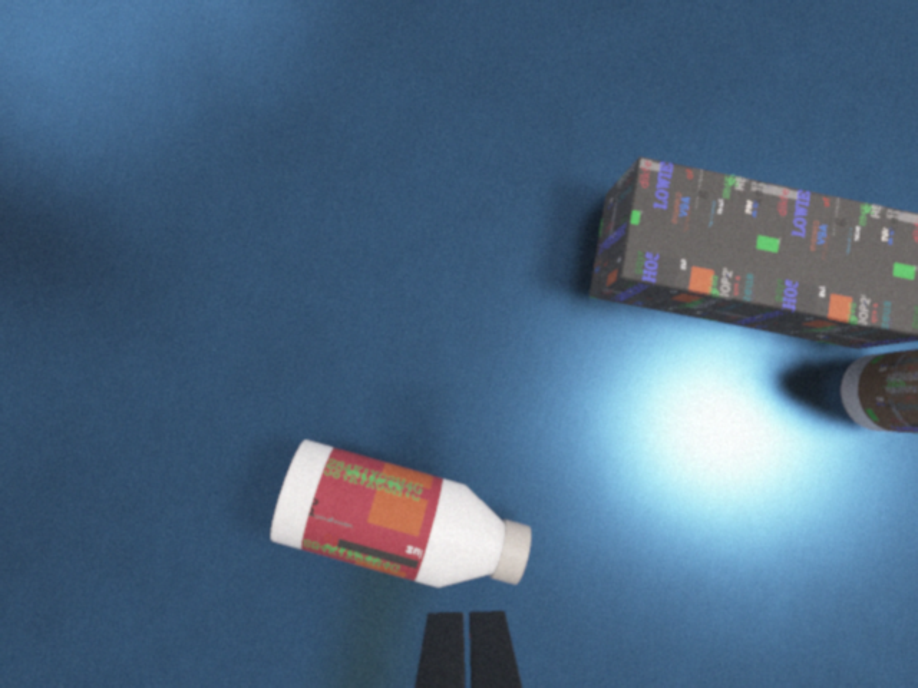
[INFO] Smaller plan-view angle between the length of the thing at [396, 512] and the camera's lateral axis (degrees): 16 degrees
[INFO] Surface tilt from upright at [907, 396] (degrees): 0 degrees
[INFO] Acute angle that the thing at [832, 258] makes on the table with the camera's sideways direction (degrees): 10 degrees
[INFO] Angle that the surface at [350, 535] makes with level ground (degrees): 20 degrees
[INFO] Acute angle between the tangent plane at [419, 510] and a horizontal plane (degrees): 24 degrees
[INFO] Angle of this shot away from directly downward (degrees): 7 degrees
